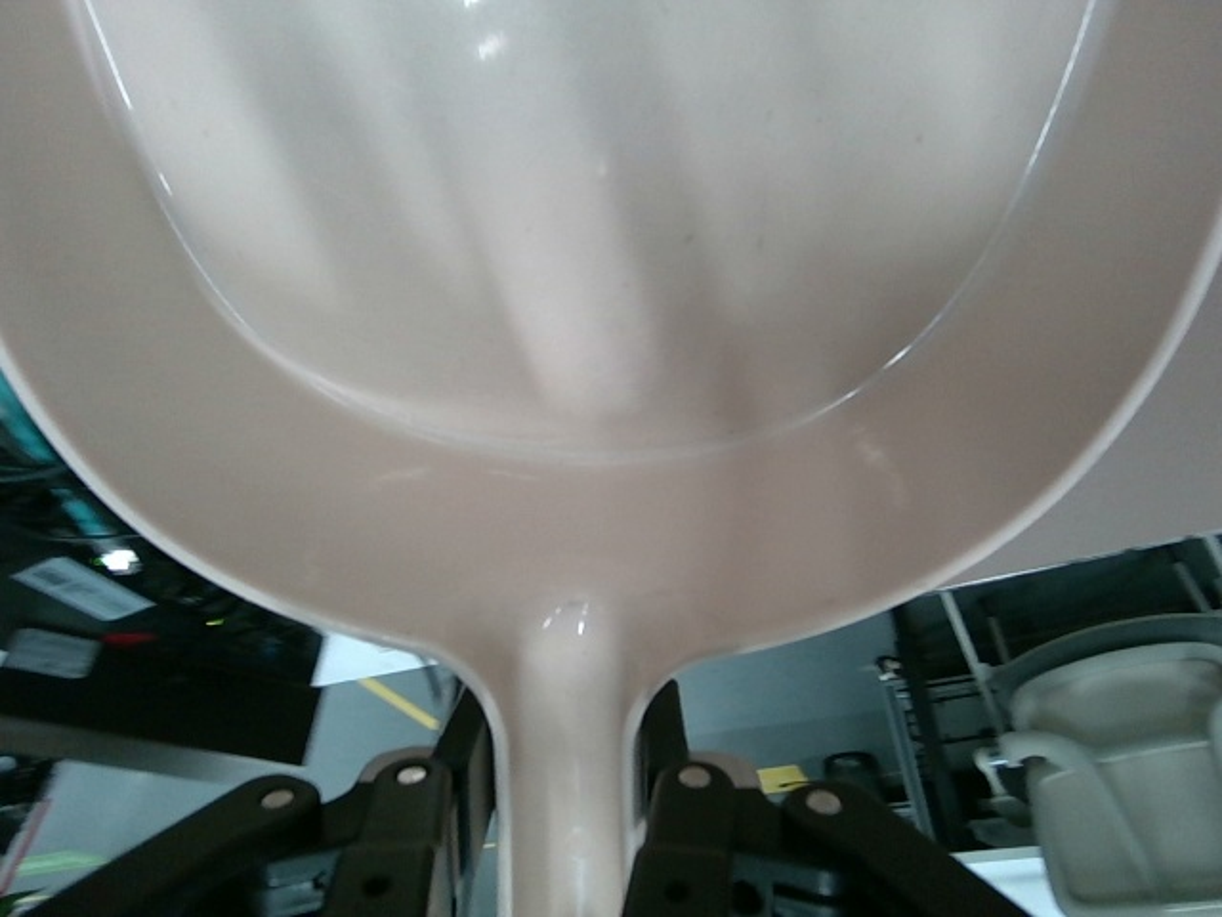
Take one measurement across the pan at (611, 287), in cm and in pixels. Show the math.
Real size ≈ 18.6 cm
Edges: (65, 458), (1098, 458)
Apparent size = 1098 - 65 = 1033 px
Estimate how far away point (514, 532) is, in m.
0.174
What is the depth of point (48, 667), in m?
0.577
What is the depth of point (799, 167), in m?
0.168
